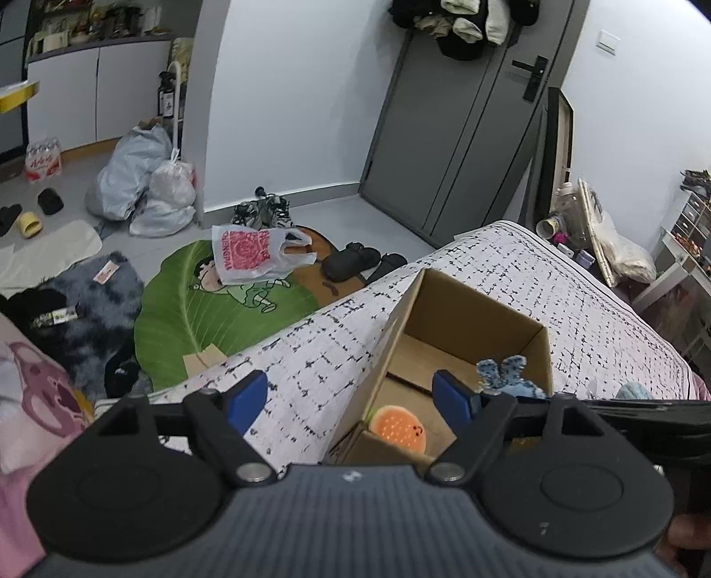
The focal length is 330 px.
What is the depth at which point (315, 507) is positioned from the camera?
0.049 meters

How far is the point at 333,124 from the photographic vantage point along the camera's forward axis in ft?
4.470

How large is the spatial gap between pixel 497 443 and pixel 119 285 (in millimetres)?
1116

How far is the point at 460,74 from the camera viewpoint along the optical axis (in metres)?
1.167

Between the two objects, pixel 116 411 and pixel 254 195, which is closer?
pixel 116 411

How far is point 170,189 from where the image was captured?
1036mm

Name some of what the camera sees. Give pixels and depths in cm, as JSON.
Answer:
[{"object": "burger plush", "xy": [398, 427], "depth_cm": 25.8}, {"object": "green leaf rug", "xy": [213, 311], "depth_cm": 92.0}, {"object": "open cardboard box", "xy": [470, 303], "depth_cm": 33.7}]

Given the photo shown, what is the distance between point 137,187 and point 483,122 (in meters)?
1.426

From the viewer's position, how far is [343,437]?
0.219 meters

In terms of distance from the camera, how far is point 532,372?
0.295 metres

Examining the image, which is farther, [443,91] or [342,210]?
[342,210]

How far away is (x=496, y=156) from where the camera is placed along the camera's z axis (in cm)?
122.2

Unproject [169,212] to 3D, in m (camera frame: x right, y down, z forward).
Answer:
(-0.677, -0.312, 1.071)

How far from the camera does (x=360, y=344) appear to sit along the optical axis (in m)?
0.353

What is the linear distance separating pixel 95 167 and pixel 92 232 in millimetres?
752

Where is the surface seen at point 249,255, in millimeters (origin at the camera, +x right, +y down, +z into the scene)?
(-339, -134, 1054)

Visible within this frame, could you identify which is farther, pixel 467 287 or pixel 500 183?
pixel 500 183

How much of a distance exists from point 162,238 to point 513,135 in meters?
1.447
